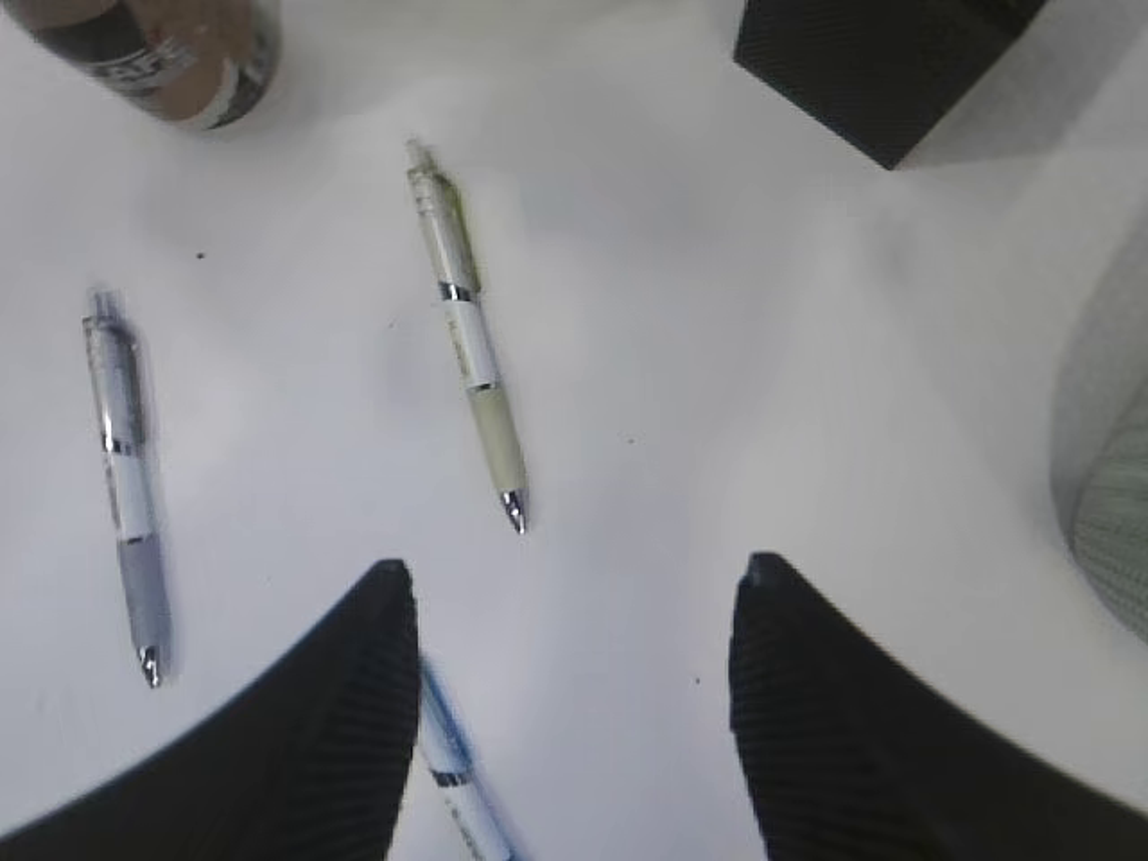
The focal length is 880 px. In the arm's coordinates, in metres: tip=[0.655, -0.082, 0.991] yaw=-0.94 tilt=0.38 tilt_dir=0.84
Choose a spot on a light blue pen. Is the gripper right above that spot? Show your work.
Light blue pen: pixel (440, 739)
Spot straight below the gripper: (605, 436)
Gap right in the image: about -0.059 m
Gap up in the image: about -0.107 m
Image right, in the arm's axes = (cos(yaw), sin(yaw)) = (cos(-0.94), sin(-0.94)) = (0.590, -0.808)
Image up, in the arm's axes = (-sin(yaw), cos(yaw)) = (0.808, 0.590)
Move = gap right * image right + gap up * image up = -0.059 * (0.590, -0.808) + (-0.107) * (0.808, 0.590) = (-0.121, -0.015) m
Target = tip + move = (0.655, -0.082) + (-0.121, -0.015) = (0.534, -0.097) m
Length of the move = sqrt((-0.121)^2 + (-0.015)^2) = 0.122 m
Lined up (within 0.02 m)? 0.122 >= 0.02, so no
